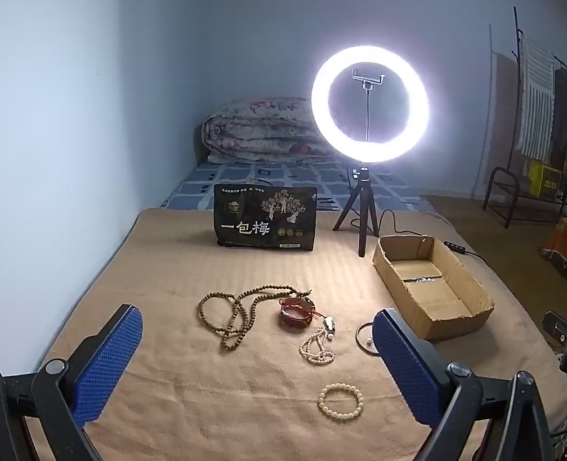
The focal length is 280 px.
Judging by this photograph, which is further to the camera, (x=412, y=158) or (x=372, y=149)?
(x=412, y=158)

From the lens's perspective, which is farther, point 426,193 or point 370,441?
point 426,193

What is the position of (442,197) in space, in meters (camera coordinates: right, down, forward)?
(1.302, -0.266, 1.986)

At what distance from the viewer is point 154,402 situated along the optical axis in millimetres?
289

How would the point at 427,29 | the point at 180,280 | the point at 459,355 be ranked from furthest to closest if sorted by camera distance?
the point at 427,29
the point at 180,280
the point at 459,355

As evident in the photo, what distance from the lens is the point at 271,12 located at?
1329 mm

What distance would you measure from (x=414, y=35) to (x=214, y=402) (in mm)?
2179

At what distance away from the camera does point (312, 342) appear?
410mm

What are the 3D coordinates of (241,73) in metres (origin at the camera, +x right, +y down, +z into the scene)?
(-0.241, -0.970, 1.508)

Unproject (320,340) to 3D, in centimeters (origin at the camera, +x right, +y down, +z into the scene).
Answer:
(6.2, 17.4, 41.5)

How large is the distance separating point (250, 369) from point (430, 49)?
215.5cm

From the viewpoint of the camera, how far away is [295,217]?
0.622m

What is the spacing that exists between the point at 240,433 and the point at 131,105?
30.96 inches

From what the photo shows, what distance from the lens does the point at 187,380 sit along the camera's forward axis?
0.331m

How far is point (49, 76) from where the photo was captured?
299 mm

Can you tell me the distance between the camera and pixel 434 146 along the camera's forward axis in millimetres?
1822

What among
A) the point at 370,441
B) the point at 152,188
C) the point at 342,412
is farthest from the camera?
the point at 152,188

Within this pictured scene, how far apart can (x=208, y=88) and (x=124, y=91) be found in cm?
101.3

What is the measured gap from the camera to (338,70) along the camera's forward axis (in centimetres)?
50.6

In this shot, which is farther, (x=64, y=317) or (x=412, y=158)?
(x=412, y=158)

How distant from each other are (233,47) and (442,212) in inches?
69.31

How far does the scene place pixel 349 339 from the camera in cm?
41.4

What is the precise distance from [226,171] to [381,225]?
0.750 metres
